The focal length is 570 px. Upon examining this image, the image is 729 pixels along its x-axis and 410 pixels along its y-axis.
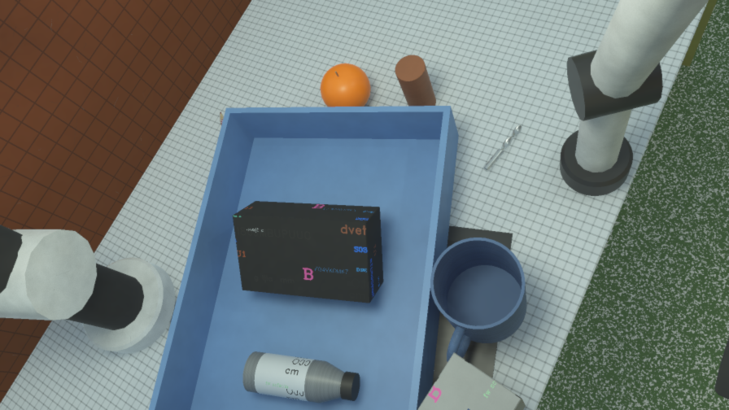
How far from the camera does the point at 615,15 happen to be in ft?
1.250

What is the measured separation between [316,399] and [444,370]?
20.4 centimetres

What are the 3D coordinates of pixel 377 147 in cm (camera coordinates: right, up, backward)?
(1.7, 7.6, -75.7)

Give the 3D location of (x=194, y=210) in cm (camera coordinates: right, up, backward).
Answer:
(-24.2, -0.8, -81.0)

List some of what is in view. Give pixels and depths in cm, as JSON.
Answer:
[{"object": "bottle", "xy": [299, 378], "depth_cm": 62.8}, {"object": "mug", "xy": [478, 292], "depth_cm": 65.2}, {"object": "cylinder", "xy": [415, 81], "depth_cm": 69.0}]

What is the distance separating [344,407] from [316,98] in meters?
0.424

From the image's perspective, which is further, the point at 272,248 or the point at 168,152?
the point at 168,152

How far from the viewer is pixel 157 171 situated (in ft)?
2.799

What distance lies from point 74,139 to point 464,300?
66.3 cm

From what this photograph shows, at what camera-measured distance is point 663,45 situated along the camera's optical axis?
0.369 m

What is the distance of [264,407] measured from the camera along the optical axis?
0.674 m

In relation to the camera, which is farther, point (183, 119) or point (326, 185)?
point (183, 119)

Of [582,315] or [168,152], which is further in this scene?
[582,315]

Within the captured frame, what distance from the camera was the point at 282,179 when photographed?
78.0 cm

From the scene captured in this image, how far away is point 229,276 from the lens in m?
0.749

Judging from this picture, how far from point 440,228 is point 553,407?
2.388ft

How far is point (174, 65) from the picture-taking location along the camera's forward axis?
102.7cm

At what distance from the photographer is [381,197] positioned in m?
0.730
